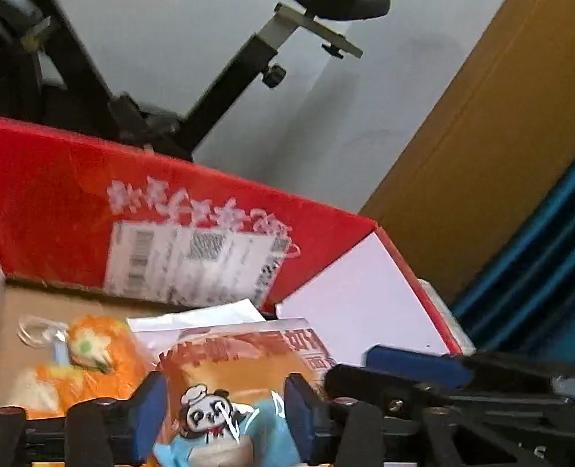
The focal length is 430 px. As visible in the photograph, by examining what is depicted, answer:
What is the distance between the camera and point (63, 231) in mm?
249

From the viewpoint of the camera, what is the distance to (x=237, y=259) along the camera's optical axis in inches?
12.47

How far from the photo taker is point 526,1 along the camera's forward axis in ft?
1.77

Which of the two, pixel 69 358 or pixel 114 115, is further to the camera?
pixel 114 115

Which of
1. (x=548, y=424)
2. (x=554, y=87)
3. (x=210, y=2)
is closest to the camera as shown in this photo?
(x=548, y=424)

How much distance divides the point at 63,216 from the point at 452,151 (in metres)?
0.60

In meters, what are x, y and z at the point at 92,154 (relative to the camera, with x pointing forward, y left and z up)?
(0.228, 0.109, 0.048)

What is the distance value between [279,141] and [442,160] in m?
0.69

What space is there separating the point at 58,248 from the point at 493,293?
2.781 feet

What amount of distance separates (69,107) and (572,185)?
3.402 feet

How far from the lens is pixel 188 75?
43.30 inches

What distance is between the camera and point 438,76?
2.426ft

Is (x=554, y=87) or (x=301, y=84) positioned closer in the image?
(x=554, y=87)

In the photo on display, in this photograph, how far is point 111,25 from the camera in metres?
0.96

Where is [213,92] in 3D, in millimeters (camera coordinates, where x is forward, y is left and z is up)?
(863, 145, 296)

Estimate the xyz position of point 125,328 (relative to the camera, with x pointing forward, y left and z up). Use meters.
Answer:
(0.253, 0.101, -0.058)

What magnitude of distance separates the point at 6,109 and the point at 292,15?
2.055 feet

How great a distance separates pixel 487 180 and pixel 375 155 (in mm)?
225

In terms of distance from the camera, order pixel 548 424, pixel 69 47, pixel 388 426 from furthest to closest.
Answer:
1. pixel 69 47
2. pixel 548 424
3. pixel 388 426

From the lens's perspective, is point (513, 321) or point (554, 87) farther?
point (513, 321)

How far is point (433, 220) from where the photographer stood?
0.75 metres

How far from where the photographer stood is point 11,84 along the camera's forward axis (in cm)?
72.4

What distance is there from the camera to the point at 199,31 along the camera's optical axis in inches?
40.80
